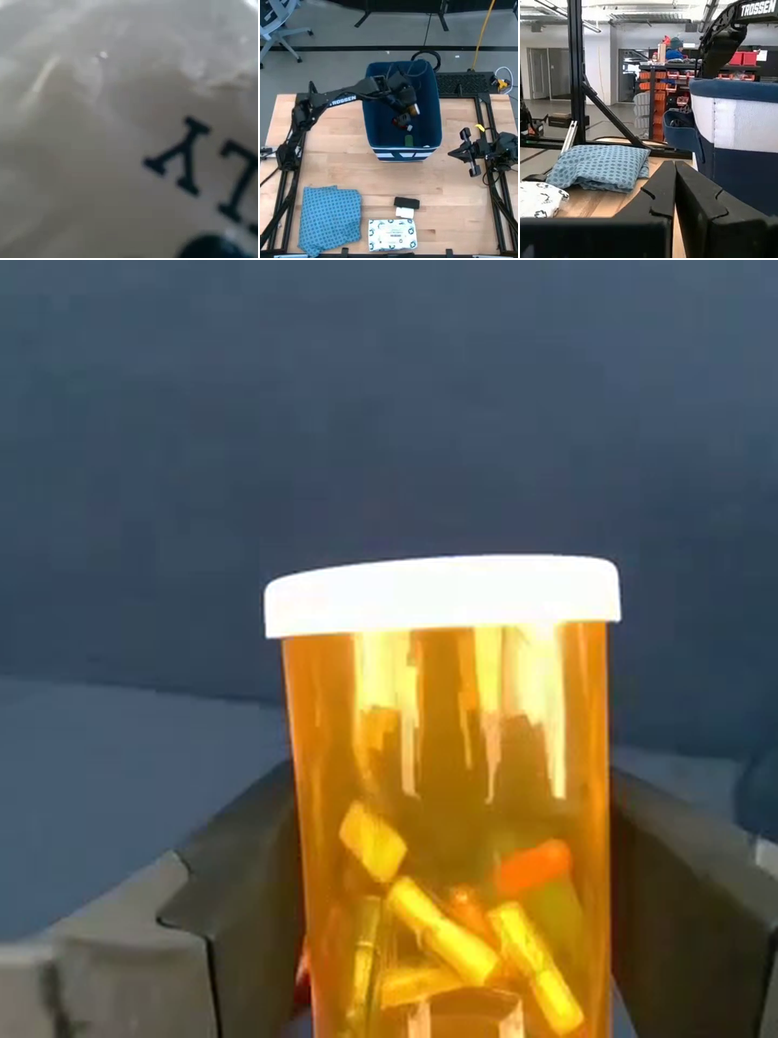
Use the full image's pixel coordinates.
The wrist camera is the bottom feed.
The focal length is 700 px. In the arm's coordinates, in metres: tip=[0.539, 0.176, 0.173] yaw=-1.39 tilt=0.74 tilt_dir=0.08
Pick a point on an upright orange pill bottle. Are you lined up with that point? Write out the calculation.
Upright orange pill bottle: pixel (444, 790)
Going straight down, the gripper lands at: (433, 778)
Offset right in the image ≈ -0.005 m
Offset up in the image ≈ -0.008 m
Image right, in the arm's axes = (cos(yaw), sin(yaw)) = (cos(-1.39), sin(-1.39)) = (0.180, -0.984)
Image up, in the arm's axes = (-sin(yaw), cos(yaw)) = (0.984, 0.180)
Move = offset right × image right + offset up × image up = -0.005 × (0.180, -0.984) + (-0.008) × (0.984, 0.180) = (-0.009, 0.003) m
Goal = tip + move = (0.539, 0.176) + (-0.009, 0.003) = (0.530, 0.179) m
Distance to move = √((-0.009)² + 0.003²) = 0.009 m
Lined up (within 0.02 m)? 0.009 < 0.02, so yes
